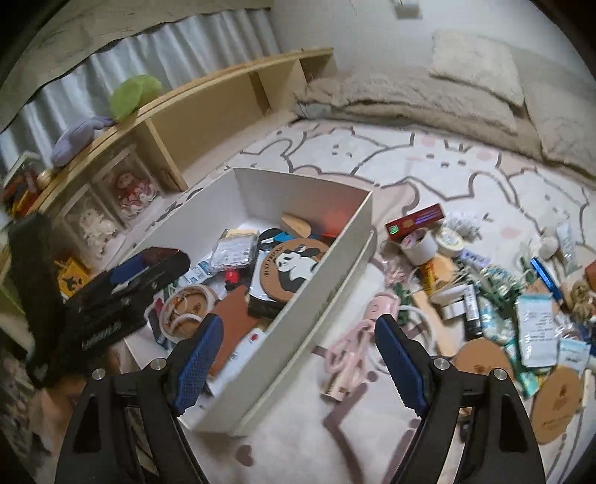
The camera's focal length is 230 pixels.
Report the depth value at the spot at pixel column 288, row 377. 0.223 m.
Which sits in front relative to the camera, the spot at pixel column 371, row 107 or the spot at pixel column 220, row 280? The spot at pixel column 220, row 280.
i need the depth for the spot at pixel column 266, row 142 0.719 m.
